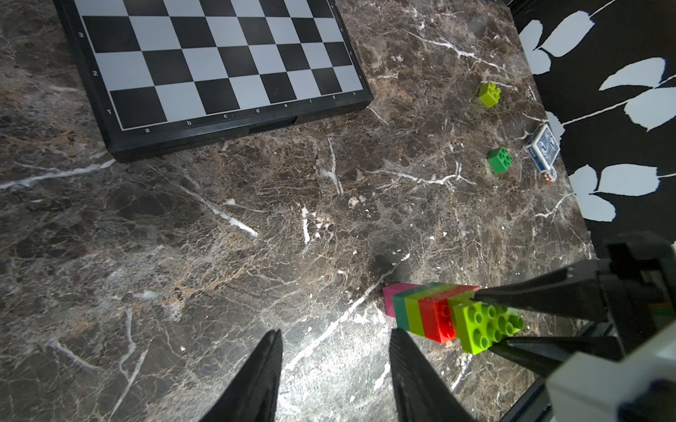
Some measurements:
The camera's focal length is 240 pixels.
1. what is distance of the lime green block at 412,299 to the camera
Measure in cm. A rough figure will do.
about 23 centimeters
2. need to line the fingers up with the green toy block at 482,323, which way, left or right?
right
3. Which side of the fingers is the lime green block at 412,299 on, and how far over, in cm? A rough figure will do.
right: 8 centimeters
4. Please estimate how far the green toy block at 482,323 lies ahead of the gripper tips along its pointing axis. Measure in cm. A rough figure will do.
about 6 centimeters
